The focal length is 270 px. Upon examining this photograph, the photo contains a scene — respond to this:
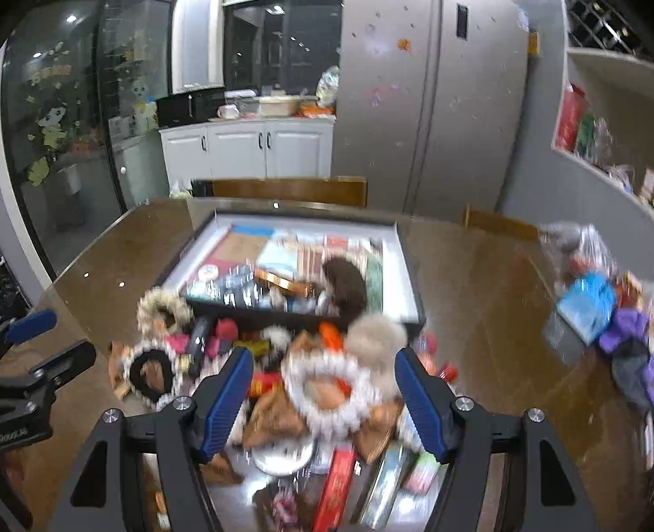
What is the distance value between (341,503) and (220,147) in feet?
6.274

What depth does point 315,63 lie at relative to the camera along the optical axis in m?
1.554

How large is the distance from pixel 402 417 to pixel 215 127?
74.05 inches

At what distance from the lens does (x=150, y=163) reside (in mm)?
1716

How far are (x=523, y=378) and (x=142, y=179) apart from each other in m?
2.423

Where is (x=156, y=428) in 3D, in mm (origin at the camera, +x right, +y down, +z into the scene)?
(-49, 46, 54)

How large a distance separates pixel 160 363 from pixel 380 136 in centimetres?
120.5

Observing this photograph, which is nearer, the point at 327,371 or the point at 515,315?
the point at 327,371

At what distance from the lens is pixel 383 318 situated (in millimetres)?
230

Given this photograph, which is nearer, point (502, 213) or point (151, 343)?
point (151, 343)

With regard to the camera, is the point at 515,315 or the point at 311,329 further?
the point at 515,315

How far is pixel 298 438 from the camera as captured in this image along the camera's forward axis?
17.6 cm

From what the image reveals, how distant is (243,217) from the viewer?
16.74 inches

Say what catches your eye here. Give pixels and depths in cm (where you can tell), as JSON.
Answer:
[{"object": "red packet", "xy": [334, 490], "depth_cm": 14.3}, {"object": "shallow black-rimmed box", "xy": [407, 275], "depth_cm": 32.7}, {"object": "cream fuzzy scrunchie", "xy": [164, 311]}, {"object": "printed booklet", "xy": [242, 249], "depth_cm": 38.2}, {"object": "white fluffy ring", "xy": [328, 391]}, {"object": "dark brown furry clip", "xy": [345, 290], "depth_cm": 24.4}]

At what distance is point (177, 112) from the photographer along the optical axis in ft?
4.684

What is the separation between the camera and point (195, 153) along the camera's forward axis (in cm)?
162.2

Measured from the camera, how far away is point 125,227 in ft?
1.499

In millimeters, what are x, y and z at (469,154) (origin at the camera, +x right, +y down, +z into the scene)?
(681, -541, 1058)
